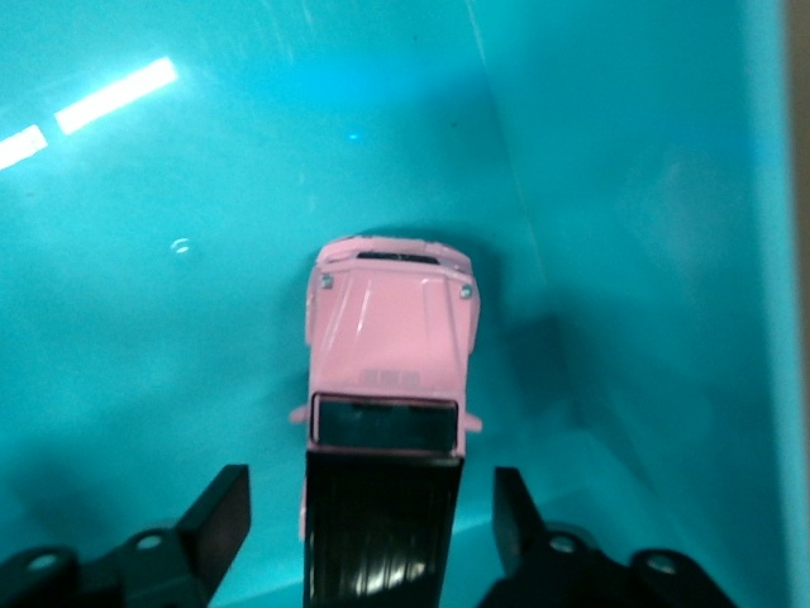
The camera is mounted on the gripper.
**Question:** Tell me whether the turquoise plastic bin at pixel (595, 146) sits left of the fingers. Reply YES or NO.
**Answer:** NO

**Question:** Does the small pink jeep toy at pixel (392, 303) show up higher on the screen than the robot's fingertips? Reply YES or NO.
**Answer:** YES

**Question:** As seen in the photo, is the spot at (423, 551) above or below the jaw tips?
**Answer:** below

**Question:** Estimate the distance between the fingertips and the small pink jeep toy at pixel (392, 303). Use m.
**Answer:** 0.066 m

